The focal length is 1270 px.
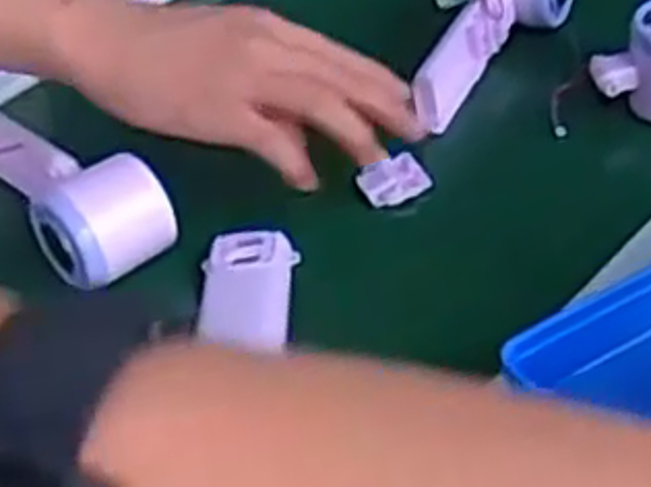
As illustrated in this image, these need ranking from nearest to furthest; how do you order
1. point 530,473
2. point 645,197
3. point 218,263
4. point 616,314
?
1. point 530,473
2. point 616,314
3. point 218,263
4. point 645,197

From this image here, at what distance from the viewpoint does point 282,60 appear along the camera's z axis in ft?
2.182

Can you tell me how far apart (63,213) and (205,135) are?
0.081 meters

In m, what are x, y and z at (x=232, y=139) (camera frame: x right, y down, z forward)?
(-0.046, -0.052, 0.647)

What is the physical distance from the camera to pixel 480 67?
0.778m

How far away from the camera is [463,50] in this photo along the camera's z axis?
76.5 cm

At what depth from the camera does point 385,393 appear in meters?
0.204

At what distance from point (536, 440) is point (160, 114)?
478mm

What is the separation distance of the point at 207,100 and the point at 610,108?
0.236 m

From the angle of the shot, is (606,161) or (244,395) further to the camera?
(606,161)

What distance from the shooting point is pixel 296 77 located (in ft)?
2.164

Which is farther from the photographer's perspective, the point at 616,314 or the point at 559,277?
the point at 559,277

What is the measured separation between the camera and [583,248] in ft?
2.429

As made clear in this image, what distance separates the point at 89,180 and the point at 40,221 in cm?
3.4

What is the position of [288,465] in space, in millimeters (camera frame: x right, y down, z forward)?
(-6, 36, 203)

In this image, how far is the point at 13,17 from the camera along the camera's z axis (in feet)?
2.176

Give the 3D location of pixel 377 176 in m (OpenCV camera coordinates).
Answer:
(0.028, -0.037, 0.699)

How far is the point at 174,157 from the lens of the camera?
67.7 centimetres

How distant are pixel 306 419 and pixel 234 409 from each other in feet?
0.038

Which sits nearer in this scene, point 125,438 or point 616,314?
point 125,438

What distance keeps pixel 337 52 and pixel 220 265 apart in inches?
5.60

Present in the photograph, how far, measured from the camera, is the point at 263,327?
612 mm

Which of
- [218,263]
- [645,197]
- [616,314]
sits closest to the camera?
[616,314]
